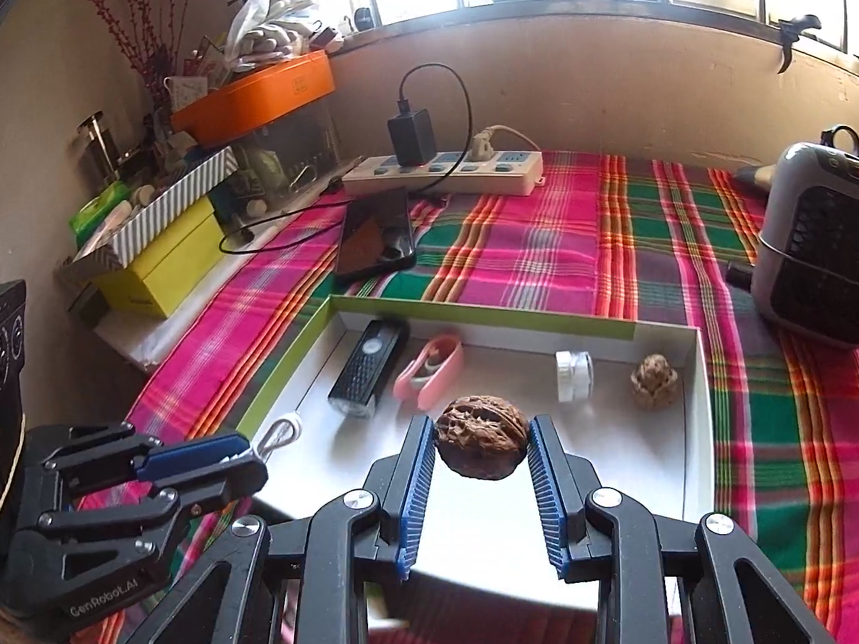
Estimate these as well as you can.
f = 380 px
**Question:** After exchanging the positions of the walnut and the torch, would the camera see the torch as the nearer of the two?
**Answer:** yes

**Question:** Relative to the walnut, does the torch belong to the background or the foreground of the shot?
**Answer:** the background

